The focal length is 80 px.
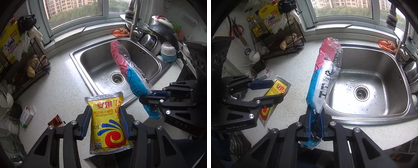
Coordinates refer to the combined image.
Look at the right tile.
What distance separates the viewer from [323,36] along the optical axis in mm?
413

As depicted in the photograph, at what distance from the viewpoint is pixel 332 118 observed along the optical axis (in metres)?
0.201

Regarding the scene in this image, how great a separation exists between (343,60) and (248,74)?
2.047 ft

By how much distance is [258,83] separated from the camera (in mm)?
125

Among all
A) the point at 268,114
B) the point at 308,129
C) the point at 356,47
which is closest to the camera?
the point at 308,129

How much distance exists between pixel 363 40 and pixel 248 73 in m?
0.771

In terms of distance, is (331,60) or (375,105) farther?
(375,105)

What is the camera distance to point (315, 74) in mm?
116

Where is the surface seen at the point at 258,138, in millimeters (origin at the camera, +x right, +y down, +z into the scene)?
(-242, 211, 220)

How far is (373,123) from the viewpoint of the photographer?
161mm

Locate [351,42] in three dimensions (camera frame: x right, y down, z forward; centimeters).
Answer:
(20.6, -26.5, 36.1)

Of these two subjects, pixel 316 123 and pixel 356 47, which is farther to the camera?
pixel 356 47

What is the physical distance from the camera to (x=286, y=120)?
23.8cm

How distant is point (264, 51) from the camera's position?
1.482 ft

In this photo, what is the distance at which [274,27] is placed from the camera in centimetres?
27.7

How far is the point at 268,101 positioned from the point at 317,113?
7.4cm

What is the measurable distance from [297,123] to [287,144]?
3.2cm

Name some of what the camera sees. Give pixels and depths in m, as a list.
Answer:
- pink-and-blue plastic wrapper [324,77]: 0.110 m
- sink [372,62]: 0.360 m
